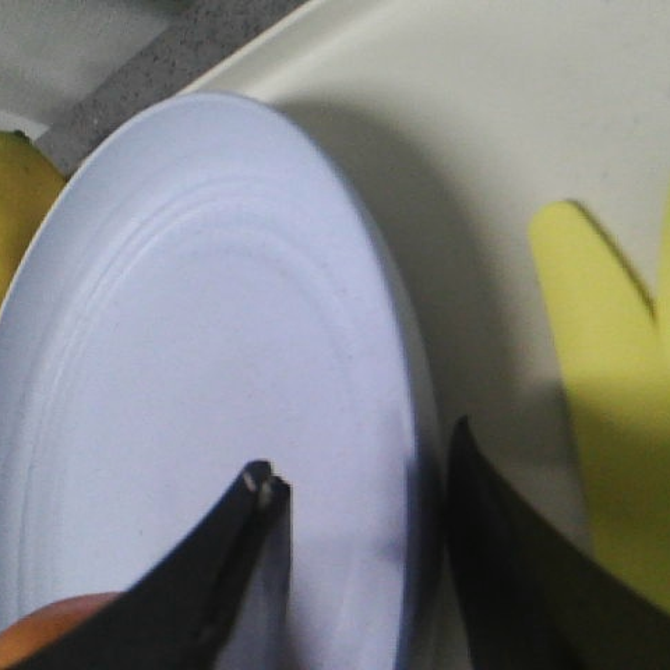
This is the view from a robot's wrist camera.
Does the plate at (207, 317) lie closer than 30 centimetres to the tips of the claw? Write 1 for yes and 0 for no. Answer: 1
